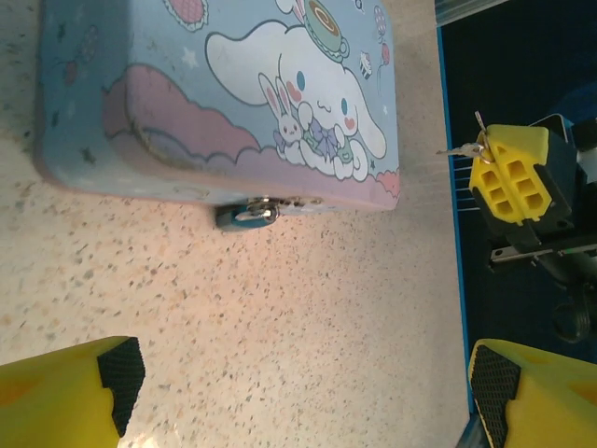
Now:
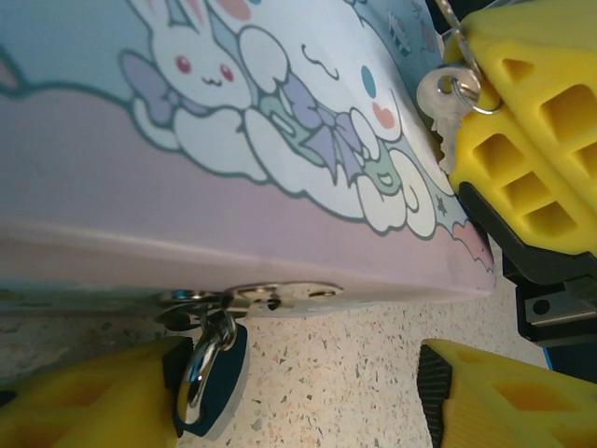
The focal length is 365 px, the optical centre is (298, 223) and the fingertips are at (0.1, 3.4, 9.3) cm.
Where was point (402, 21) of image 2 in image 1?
[368, 54]
